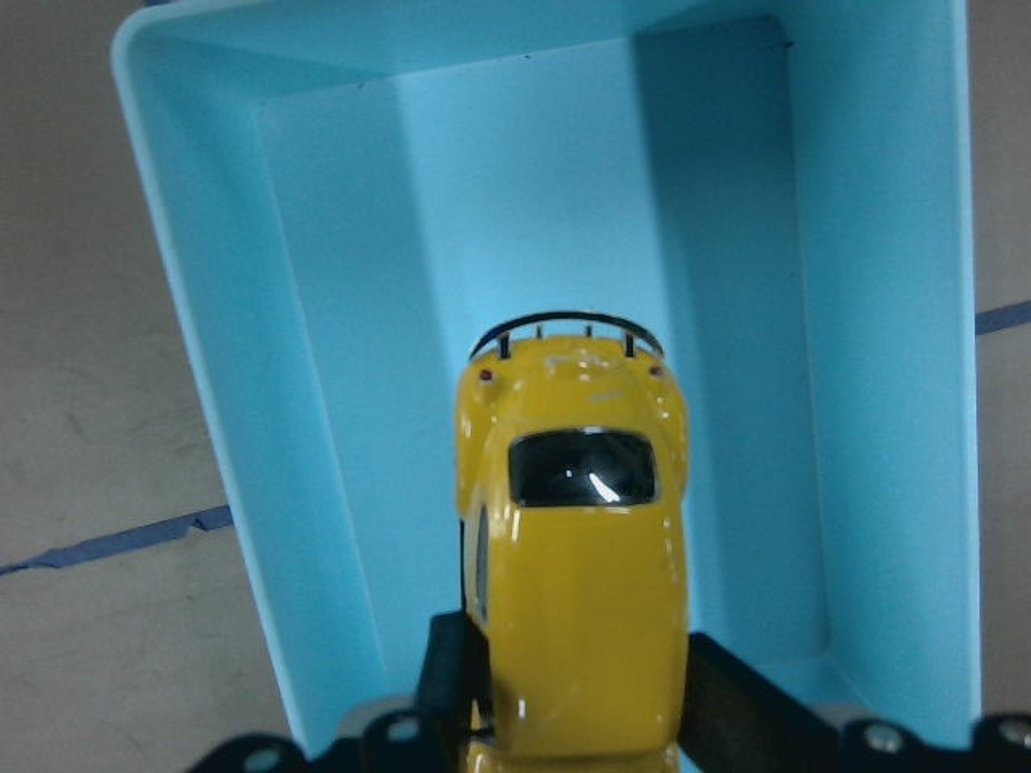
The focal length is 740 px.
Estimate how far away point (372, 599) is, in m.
0.35
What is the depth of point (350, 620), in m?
0.32
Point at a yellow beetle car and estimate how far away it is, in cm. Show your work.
Pixel: (571, 417)
Edge pixels: (463, 542), (682, 542)
Apparent span = 682 − 463 = 219 px
Physical span ≈ 4.4 cm
Distance = focal length × physical span / apparent span = 740 × 4.4 / 219 = 14.9 cm
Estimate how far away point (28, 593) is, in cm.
34.6
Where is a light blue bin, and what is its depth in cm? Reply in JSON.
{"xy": [384, 177], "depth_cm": 30.8}
